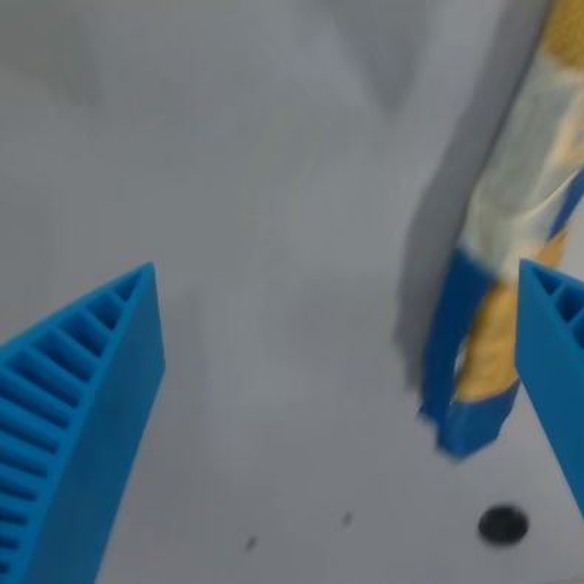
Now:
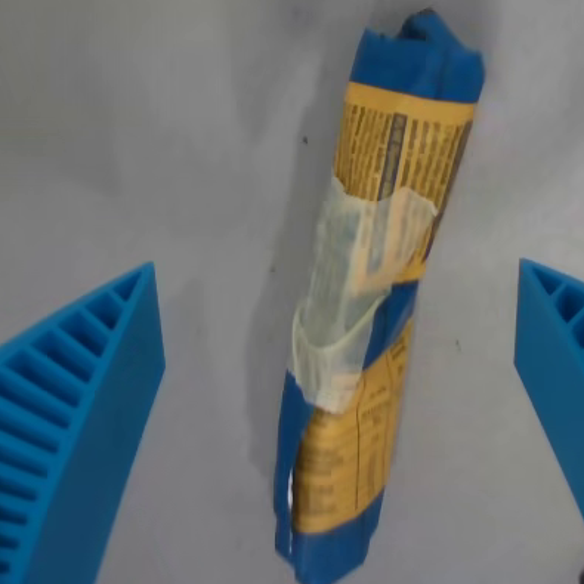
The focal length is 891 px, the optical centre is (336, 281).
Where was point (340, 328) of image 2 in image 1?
[535, 199]
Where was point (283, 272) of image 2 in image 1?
[458, 154]
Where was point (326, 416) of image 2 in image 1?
[502, 288]
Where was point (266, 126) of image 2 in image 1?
[470, 5]
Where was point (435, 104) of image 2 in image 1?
out of view
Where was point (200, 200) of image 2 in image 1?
[393, 73]
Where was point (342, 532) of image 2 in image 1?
[490, 405]
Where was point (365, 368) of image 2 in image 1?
[547, 242]
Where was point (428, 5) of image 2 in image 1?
out of view
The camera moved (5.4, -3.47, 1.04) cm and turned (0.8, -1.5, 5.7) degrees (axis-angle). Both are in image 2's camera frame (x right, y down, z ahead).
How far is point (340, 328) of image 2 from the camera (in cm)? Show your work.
Same point in image 1: (535, 199)
Lens distortion: small
With the camera's turn undone = (535, 199) rotated by (-0.8, 1.5, -5.7) degrees = (551, 190)
Disparity in x = 551 - 340 = 211 px
Pixels from centre = 551 - 336 = 215 px
Depth = (focal length * move right - pixels from centre * move ahead) / disparity = (891 * 5.4 - 215 * 1.04) / 211 = (4811.4 - 223.6) / 211 = 4587.8 / 211 = 21.7 cm
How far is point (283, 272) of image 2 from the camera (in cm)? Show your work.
Same point in image 1: (458, 154)
Lens distortion: small
With the camera's turn undone = (458, 154) rotated by (-0.8, 1.5, -5.7) degrees = (469, 154)
Disparity in x = 469 - 283 = 186 px
Pixels from centre = 469 - 336 = 133 px
Depth = (focal length * move right - pixels from centre * move ahead) / disparity = (891 * 5.4 - 133 * 1.04) / 186 = (4811.4 - 138.32) / 186 = 4673.08 / 186 = 25.1 cm
